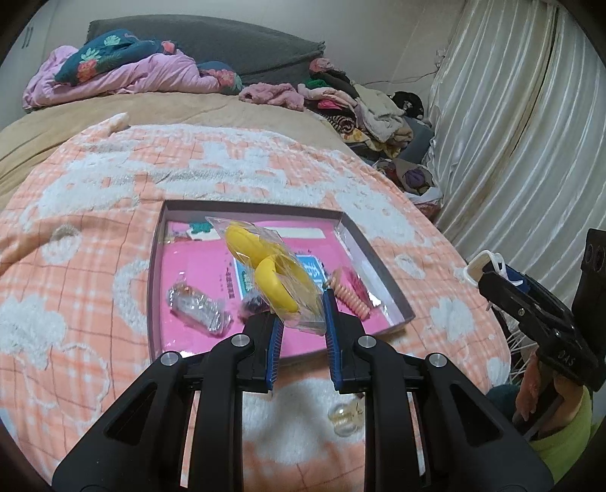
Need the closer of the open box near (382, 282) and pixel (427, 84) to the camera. the open box near (382, 282)
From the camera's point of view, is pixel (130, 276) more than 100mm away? yes
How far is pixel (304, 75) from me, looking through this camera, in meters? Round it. about 1.64m
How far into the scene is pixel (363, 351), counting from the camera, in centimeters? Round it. about 7cm
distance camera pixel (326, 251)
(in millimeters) about 370mm
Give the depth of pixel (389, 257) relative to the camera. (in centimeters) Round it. about 42cm
